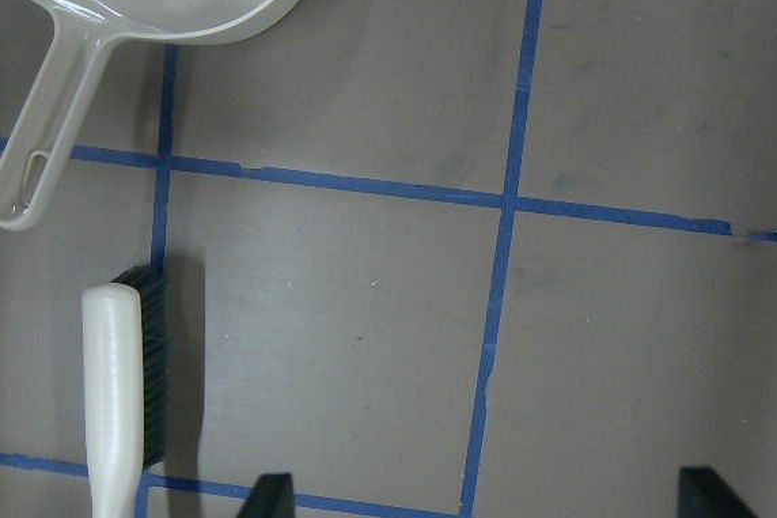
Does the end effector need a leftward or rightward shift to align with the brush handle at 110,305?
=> Looks like left.
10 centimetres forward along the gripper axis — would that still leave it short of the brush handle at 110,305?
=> Yes.
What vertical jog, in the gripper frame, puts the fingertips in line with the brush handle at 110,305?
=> Roughly 0.3 centimetres up.
